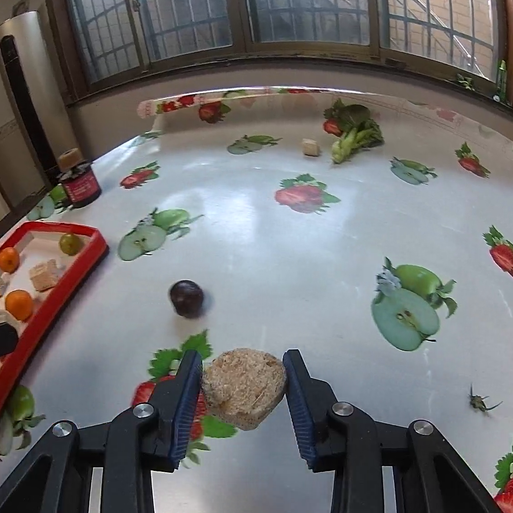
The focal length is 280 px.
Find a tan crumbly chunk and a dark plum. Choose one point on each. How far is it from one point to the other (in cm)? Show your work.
Tan crumbly chunk: pixel (244, 387), depth ≈ 10.3 cm
Dark plum: pixel (187, 298), depth ≈ 20.1 cm
Offset in the image plane ≈ 5.1 cm
Depth offset = 20.1 − 10.3 = 9.8 cm
Total distance = √(offset in the image plane² + depth offset²) = √(5.1² + 9.8²) = 11.0 cm
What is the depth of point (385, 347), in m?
0.175
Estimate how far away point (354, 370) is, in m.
0.168
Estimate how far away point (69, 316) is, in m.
0.231
